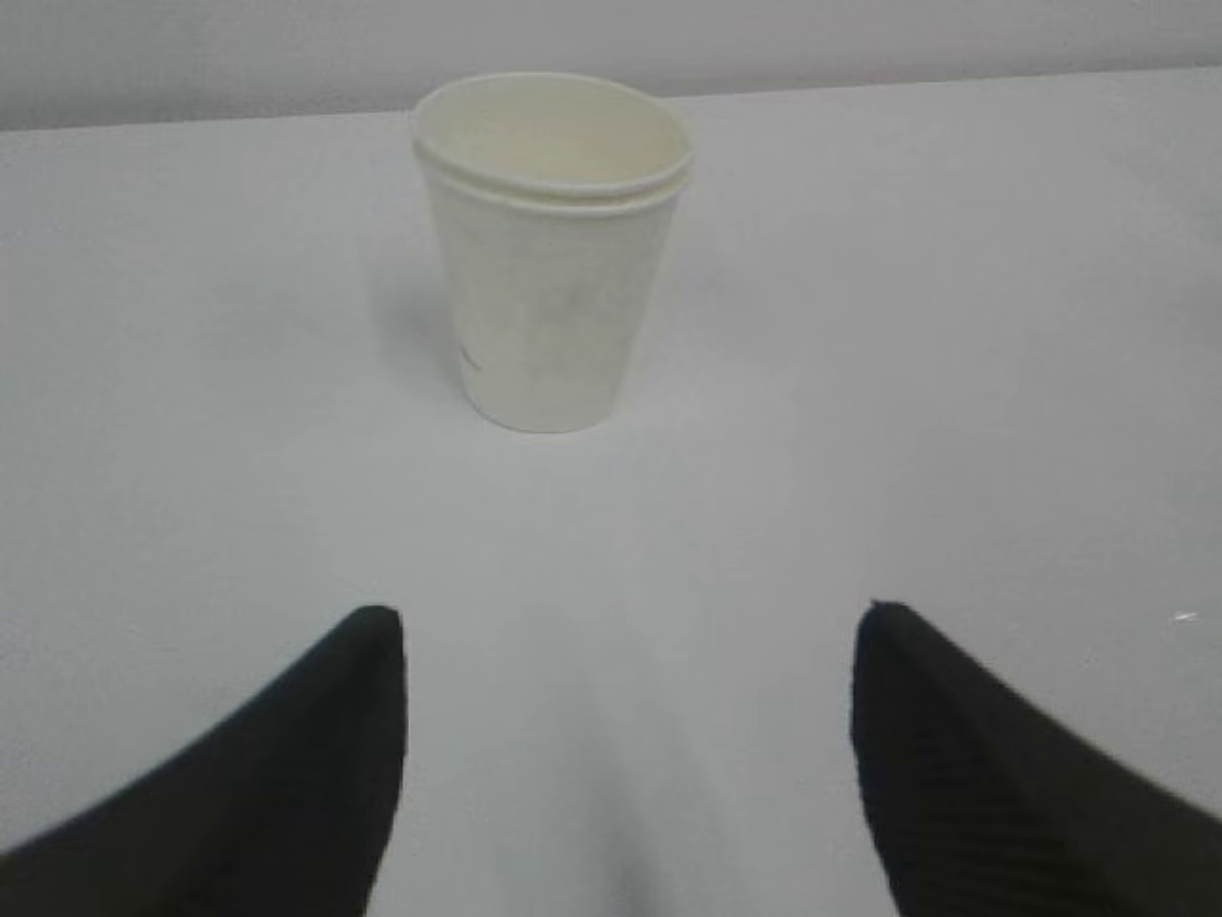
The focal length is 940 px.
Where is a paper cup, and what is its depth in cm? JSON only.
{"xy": [550, 251], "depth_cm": 24.3}
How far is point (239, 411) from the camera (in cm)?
28.8
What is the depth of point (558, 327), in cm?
26.3
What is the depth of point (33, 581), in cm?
23.4
